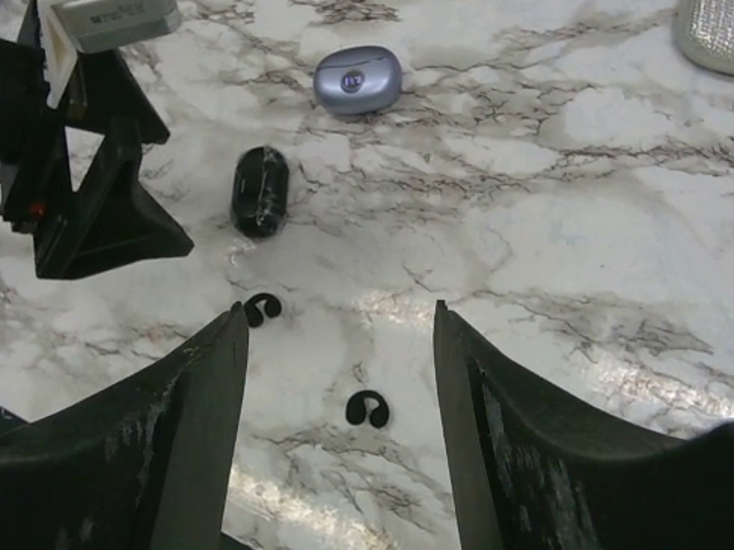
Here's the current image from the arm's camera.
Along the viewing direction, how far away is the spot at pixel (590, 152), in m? Around 0.377 meters
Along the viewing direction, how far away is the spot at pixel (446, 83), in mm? Around 414 millimeters
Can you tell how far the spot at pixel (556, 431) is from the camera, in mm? Around 76 millimeters
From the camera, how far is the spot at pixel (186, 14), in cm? Around 49.1 centimeters
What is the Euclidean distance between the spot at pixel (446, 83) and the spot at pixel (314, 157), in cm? Around 10.8 centimeters
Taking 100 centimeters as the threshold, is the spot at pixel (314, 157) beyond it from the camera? No
